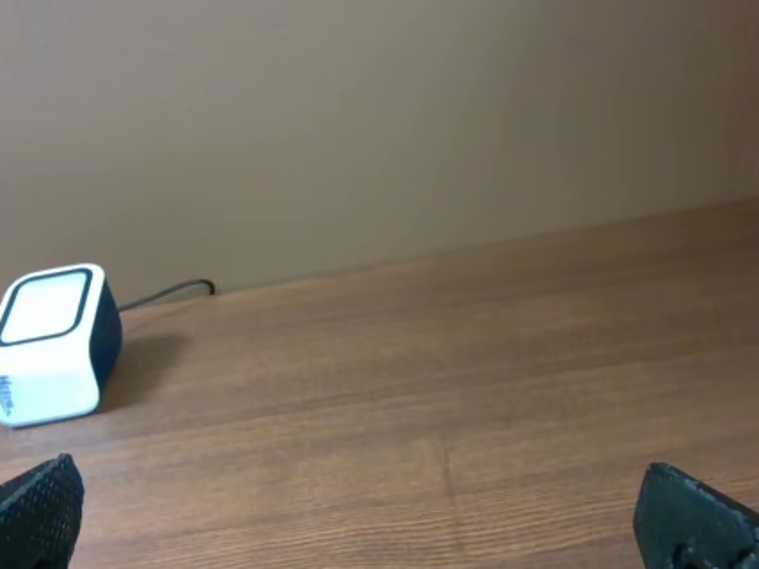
- The white barcode scanner — left of the gripper or not? Answer yes or no.
- Yes.
- The white barcode scanner is how far from the camera?
- Approximately 45.1 centimetres.
